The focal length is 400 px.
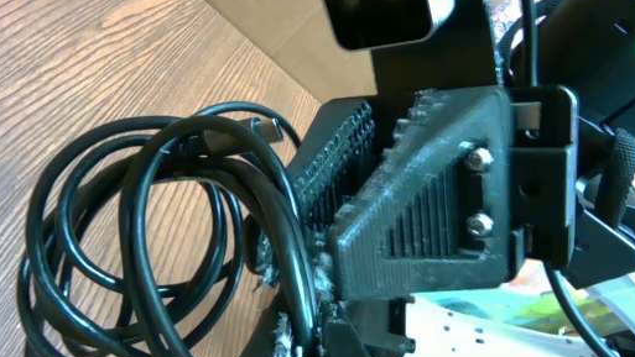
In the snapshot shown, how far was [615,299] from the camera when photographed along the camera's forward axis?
270mm

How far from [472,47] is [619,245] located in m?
0.144

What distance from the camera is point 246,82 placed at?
694mm

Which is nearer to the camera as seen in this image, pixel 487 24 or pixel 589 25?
pixel 487 24

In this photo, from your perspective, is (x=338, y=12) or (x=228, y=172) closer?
(x=228, y=172)

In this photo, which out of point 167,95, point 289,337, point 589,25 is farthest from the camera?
point 167,95

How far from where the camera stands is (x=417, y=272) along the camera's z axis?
10.7 cm

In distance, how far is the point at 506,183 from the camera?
0.412 ft

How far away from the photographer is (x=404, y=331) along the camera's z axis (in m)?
0.347

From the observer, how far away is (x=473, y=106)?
116 mm

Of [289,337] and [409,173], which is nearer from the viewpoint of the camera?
[289,337]

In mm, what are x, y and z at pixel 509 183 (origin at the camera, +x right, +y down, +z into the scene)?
(61, 2, 129)

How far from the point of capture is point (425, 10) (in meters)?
0.129

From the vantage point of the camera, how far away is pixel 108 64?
496 mm

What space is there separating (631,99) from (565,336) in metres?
0.274

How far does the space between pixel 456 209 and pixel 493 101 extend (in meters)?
0.033

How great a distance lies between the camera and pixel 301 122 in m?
0.751

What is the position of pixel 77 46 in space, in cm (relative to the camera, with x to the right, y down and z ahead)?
(-29.0, -16.0, 47.6)

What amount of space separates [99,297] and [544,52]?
38.2 cm

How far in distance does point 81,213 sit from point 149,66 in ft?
1.540

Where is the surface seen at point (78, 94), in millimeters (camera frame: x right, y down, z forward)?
(-268, -94, 444)

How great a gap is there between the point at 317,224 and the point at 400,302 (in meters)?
0.267

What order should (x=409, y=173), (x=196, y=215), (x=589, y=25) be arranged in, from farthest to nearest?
(x=196, y=215) > (x=589, y=25) > (x=409, y=173)
